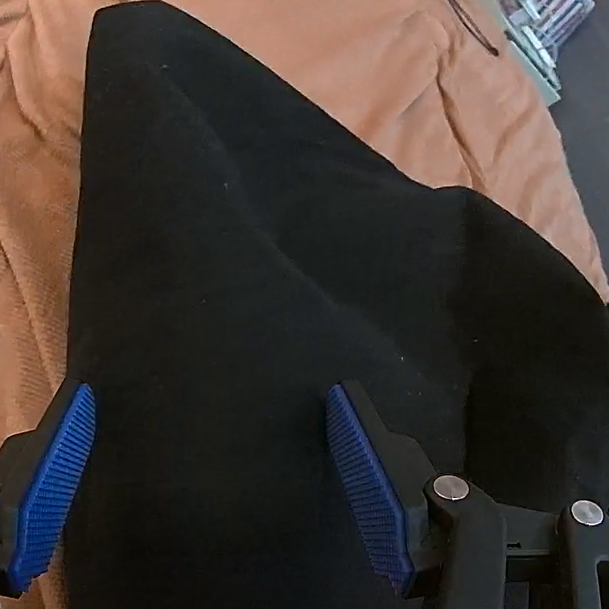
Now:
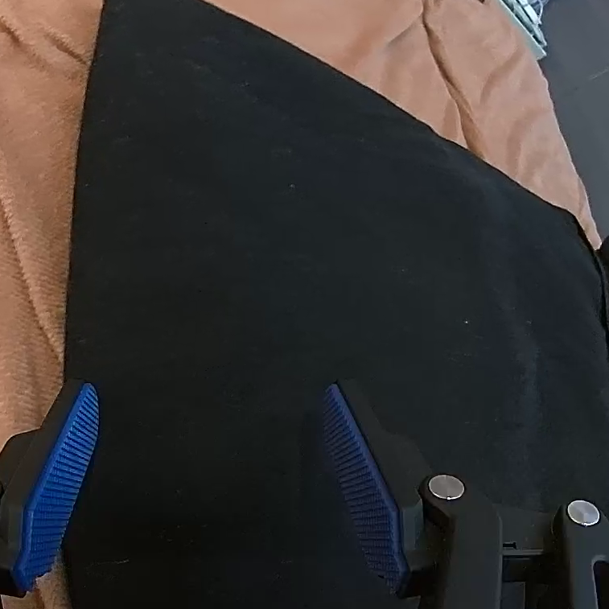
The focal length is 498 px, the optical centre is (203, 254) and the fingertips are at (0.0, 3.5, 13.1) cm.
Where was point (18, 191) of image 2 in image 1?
[42, 294]
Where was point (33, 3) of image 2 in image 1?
[54, 93]
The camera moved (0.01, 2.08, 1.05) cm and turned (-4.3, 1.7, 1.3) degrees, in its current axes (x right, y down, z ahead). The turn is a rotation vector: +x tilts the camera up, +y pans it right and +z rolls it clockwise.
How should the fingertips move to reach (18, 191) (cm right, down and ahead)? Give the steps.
In image 1: (42, 294)
Lens distortion: too large to triangulate
Estimated depth: about 14.7 cm
Right of the camera: about -5.8 cm
Down from the camera: about -2.0 cm
From the fingertips = (right, down, depth) - fingertips = (-5.8, -2.0, 14.7) - (0.0, 3.5, 13.1) = (-5.8, -5.5, 1.6) cm
Would closing now pinch that exact spot? no
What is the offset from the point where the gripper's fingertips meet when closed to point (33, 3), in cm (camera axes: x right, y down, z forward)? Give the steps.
In image 1: (54, 93)
Lens distortion: too large to triangulate
Estimated depth: about 17.2 cm
Right of the camera: about -6.8 cm
Down from the camera: about -10.0 cm
From the fingertips = (right, down, depth) - fingertips = (-6.8, -10.0, 17.2) - (0.0, 3.5, 13.1) = (-6.8, -13.5, 4.1) cm
Would closing now pinch that exact spot? no
